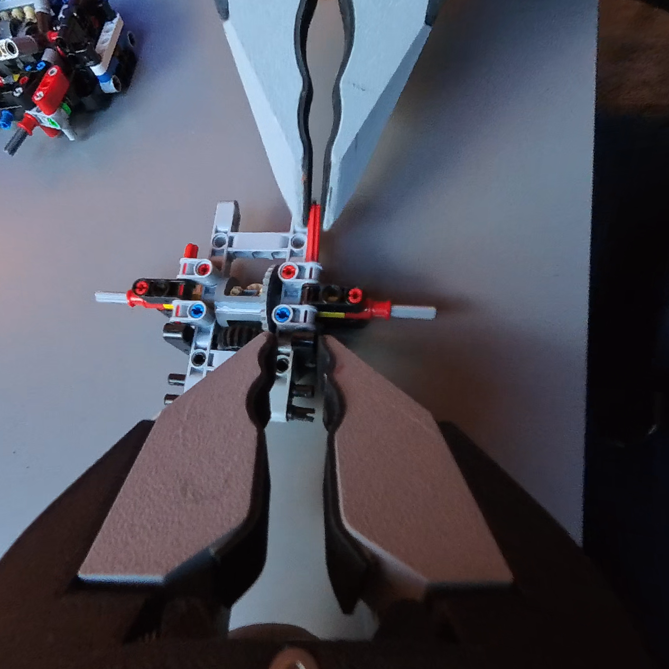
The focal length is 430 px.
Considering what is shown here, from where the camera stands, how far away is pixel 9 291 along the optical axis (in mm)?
199

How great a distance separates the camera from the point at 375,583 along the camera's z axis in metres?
0.07

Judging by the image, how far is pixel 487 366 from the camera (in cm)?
15.9

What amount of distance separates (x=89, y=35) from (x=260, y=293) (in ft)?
0.61

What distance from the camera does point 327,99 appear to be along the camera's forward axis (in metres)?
0.22

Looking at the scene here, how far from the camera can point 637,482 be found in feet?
0.65

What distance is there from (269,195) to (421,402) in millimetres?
118

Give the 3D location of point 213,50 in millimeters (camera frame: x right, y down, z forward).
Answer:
(-68, -153, 247)

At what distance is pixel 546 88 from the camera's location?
0.677 feet

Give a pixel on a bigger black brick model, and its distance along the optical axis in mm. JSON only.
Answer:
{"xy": [22, 47], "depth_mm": 215}

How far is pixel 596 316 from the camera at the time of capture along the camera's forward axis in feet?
0.82

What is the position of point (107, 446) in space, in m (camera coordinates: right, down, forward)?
(-0.093, 0.046, 0.162)

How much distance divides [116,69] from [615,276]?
0.985 feet

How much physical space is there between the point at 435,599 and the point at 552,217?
162mm

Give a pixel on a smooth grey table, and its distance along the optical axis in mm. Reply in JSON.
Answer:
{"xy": [66, 366], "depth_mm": 179}

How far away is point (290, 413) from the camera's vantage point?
0.477 ft

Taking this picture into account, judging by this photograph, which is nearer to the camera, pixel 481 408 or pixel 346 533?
pixel 346 533
